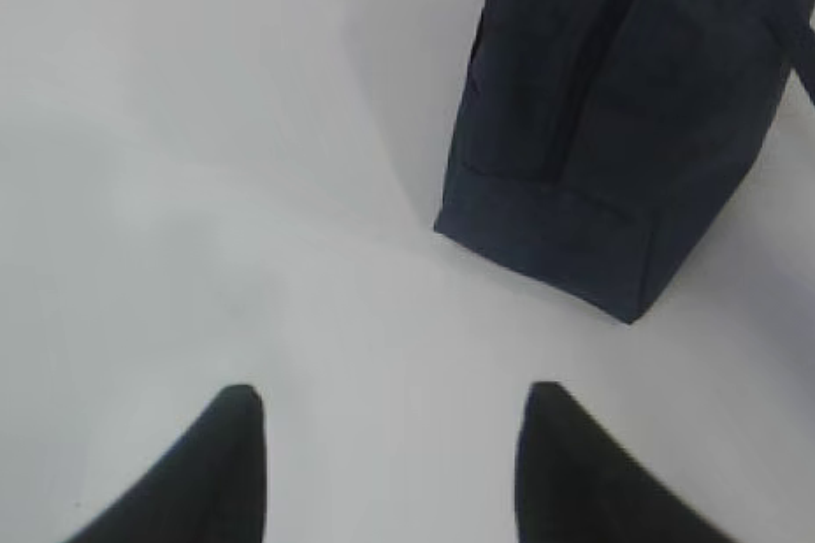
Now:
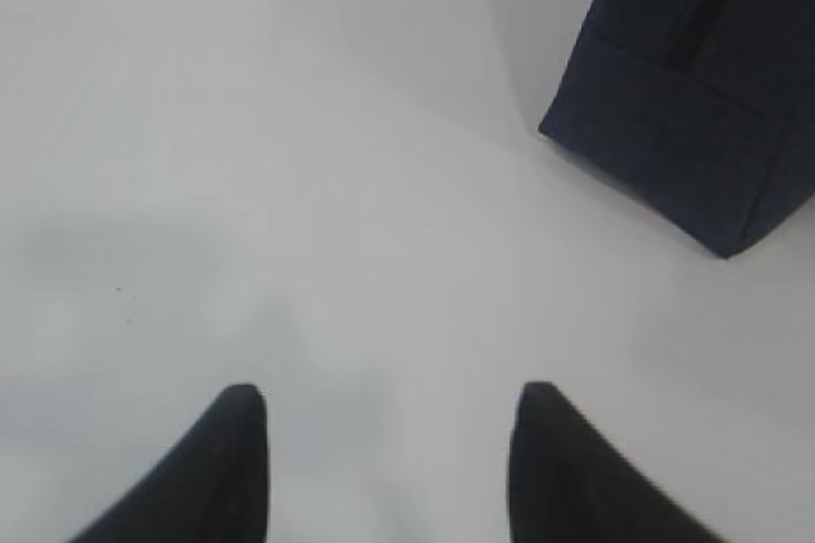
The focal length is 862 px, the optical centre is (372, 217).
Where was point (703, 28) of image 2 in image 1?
[564, 157]
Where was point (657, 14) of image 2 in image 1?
[519, 148]
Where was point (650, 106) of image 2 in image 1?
[532, 217]
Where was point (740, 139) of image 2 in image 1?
[620, 238]
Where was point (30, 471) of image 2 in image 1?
out of view
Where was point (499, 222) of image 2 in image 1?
[418, 338]
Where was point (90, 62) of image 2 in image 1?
out of view
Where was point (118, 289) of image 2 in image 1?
[74, 514]
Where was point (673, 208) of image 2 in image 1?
[573, 289]
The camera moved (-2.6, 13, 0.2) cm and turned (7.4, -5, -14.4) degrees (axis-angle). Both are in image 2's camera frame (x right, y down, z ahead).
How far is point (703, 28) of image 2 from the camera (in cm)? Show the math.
Match in image 1: (564, 157)
Lens distortion: small
With the camera's turn undone = (564, 157) rotated by (-7.4, 5, 14.4) degrees = (640, 328)
Shift in y = 328 − 28 = 300 px
Pixels from centre = 328 − 217 = 111 px
Depth = (focal length × move down − pixels from centre × move ahead) / shift = (862 × 13 − 111 × 0.2) / 300 = (11206 − 22.2) / 300 = 11183.8 / 300 = 37.3 cm
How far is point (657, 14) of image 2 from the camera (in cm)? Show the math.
Match in image 1: (519, 148)
Lens distortion: small
With the camera's turn undone = (519, 148) rotated by (-7.4, 5, 14.4) degrees = (596, 307)
Shift in y = 307 − 14 = 293 px
Pixels from centre = 307 − 217 = 90 px
Depth = (focal length × move down − pixels from centre × move ahead) / shift = (862 × 13 − 90 × 0.2) / 293 = (11206 − 18) / 293 = 11188 / 293 = 38.2 cm
